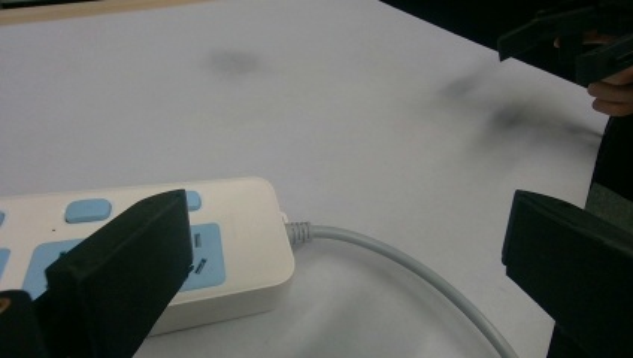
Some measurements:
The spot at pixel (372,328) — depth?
approximately 7 in

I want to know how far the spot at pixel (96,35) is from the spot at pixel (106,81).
approximately 4 in

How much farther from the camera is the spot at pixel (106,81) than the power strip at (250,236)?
approximately 5 in

